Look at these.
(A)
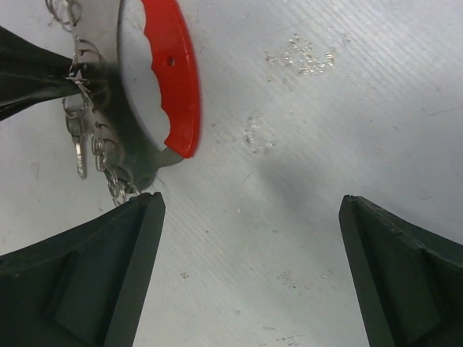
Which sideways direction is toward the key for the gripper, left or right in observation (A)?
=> Left
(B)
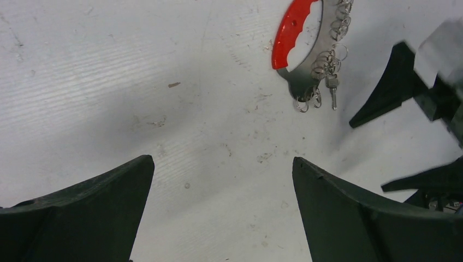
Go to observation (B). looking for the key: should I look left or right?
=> Right
